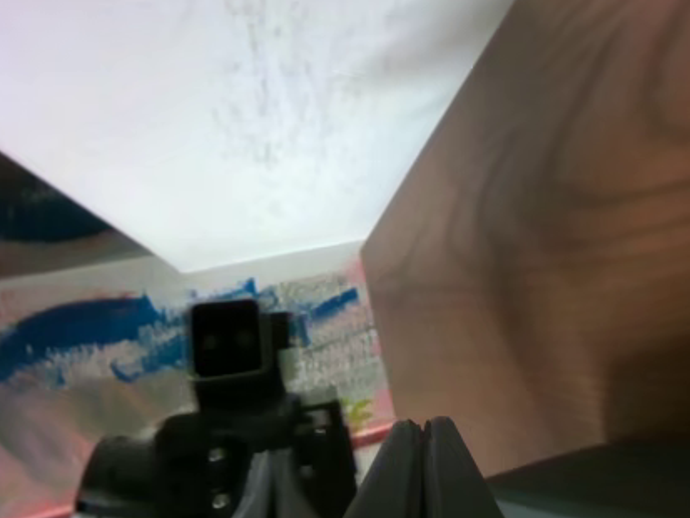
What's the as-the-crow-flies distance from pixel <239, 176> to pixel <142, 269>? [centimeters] 61.1 cm
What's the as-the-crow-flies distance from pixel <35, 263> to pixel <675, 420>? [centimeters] 113.5 cm
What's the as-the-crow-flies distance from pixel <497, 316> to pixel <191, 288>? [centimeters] 86.3 cm
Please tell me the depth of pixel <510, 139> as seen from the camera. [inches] 13.1 in
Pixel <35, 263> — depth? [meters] 1.097 m
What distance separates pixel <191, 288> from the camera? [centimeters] 115.9 cm
